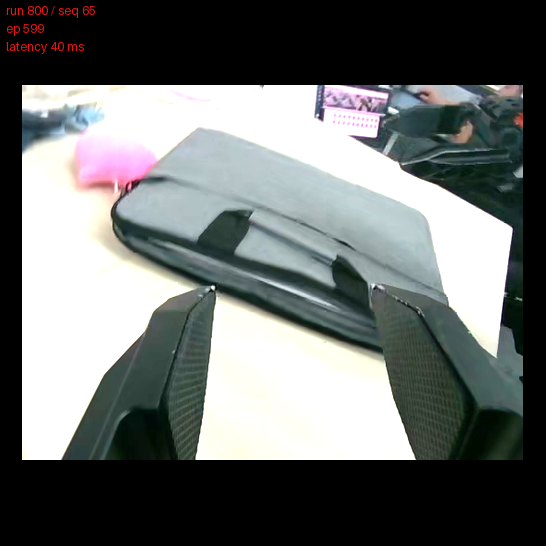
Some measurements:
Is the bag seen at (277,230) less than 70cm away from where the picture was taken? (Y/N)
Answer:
Y
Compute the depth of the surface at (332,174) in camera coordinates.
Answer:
approx. 56.1cm
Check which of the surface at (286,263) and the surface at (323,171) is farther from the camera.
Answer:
the surface at (323,171)
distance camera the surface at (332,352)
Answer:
approx. 36.3cm
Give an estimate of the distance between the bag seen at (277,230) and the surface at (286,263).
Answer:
approx. 4.8cm
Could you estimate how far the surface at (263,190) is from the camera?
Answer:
approx. 44.7cm
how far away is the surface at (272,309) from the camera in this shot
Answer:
approx. 36.8cm
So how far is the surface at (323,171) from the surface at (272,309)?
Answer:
approx. 28.3cm
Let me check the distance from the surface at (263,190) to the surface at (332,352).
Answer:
approx. 21.0cm
